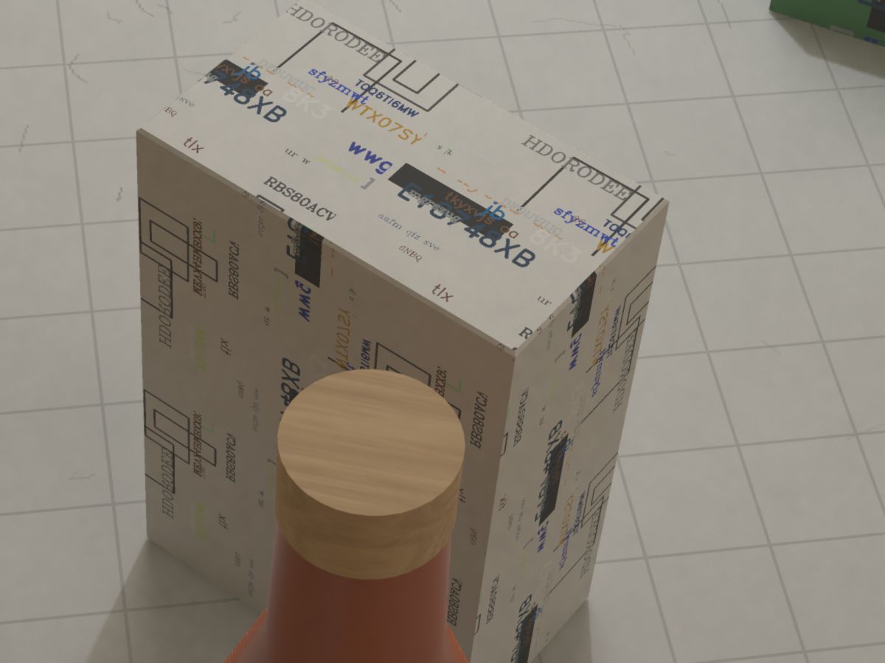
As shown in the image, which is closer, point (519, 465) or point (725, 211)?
point (519, 465)

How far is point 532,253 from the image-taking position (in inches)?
20.88

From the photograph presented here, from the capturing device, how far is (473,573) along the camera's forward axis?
571mm

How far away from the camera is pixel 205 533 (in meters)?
0.639

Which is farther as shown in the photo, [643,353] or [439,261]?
[643,353]

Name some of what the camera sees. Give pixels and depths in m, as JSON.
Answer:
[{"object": "box", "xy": [396, 267], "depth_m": 0.525}]

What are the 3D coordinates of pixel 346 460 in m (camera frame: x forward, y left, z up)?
(0.390, 0.015, -0.020)

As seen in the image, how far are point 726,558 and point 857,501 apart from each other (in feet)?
0.145

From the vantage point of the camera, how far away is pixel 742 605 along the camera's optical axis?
2.169 feet

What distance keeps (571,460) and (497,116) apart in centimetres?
8.5

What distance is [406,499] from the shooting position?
1.265 ft

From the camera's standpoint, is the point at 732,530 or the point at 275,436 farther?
the point at 732,530

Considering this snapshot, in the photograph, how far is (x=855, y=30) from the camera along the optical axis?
81.4 centimetres

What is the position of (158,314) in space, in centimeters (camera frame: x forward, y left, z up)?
(58.8, 6.8, 0.4)

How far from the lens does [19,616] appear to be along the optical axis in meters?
0.642

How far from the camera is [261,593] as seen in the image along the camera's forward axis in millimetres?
640

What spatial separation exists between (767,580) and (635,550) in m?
0.036

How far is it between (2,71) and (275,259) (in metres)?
0.262
